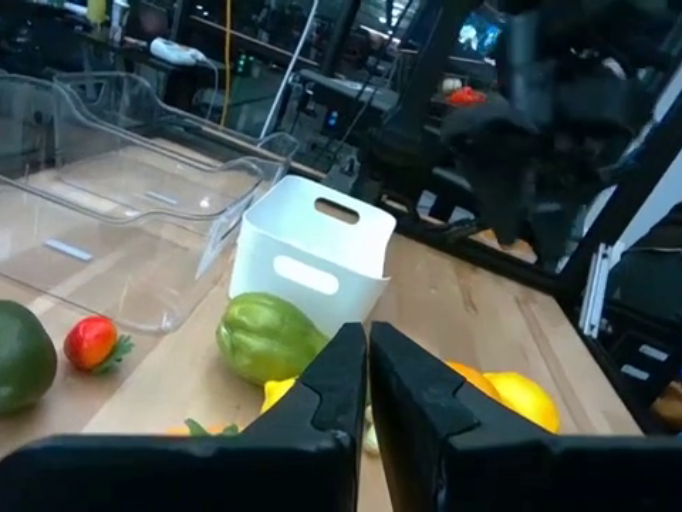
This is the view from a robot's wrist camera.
- point (291,101) depth value: 125.6 centimetres.
- distance camera to point (594,53): 35.5 centimetres.
- point (137,23) camera distance: 183.9 centimetres.
- farthest of point (679,327) and point (456,350): Point (679,327).
- camera-to-point (661,431) distance: 49.8 centimetres.
